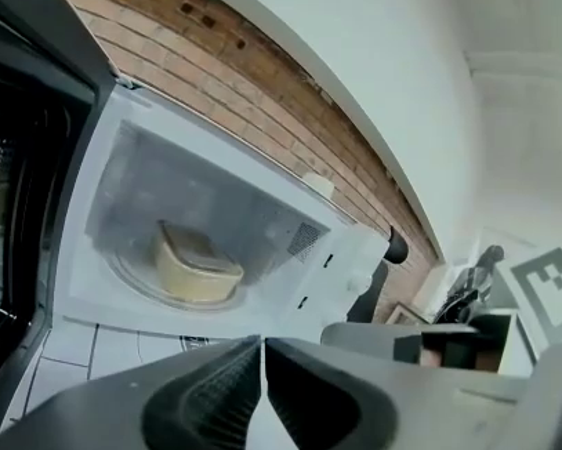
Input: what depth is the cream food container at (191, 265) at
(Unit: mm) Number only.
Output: 240
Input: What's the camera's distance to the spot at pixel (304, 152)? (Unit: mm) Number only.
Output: 780
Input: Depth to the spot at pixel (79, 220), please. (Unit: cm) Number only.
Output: 12.9
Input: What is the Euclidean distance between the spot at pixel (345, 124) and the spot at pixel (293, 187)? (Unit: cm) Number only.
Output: 77.1
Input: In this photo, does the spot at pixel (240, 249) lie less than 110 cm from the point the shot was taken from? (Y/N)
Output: Y
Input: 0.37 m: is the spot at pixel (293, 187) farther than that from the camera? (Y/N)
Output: N
